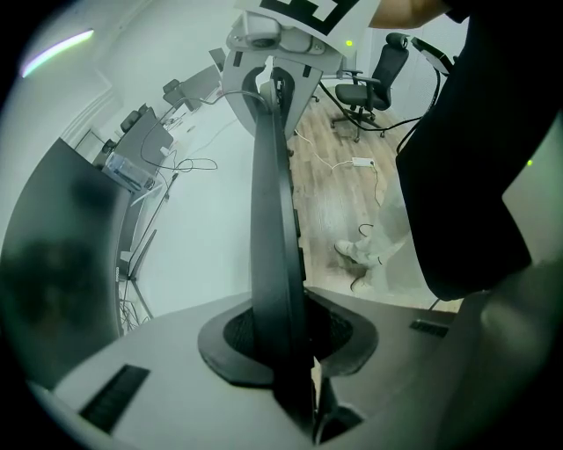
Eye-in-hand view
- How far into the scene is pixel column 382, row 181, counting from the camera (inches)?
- 41.2 in
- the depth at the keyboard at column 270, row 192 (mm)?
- 89 mm
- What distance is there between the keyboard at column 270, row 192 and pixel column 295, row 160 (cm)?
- 139.0 cm
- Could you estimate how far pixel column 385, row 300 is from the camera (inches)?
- 29.9 in
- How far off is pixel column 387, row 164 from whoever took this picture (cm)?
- 108.5 cm
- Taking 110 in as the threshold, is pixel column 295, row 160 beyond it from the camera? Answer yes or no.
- No
